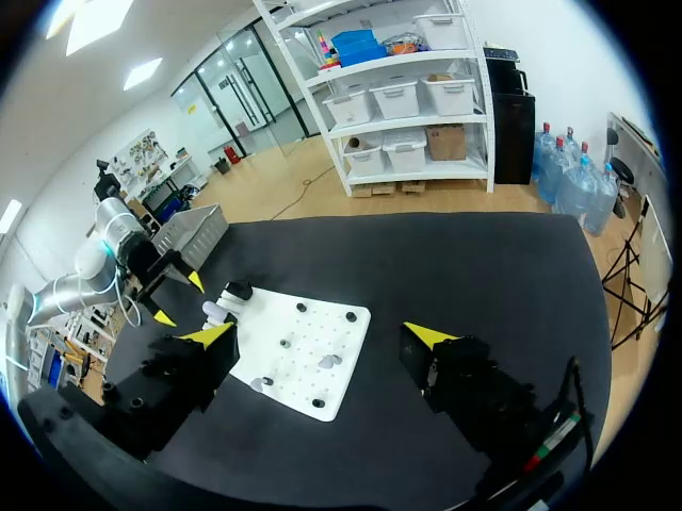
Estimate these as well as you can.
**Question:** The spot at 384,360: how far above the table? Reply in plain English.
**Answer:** Its height is 0.0 centimeters.

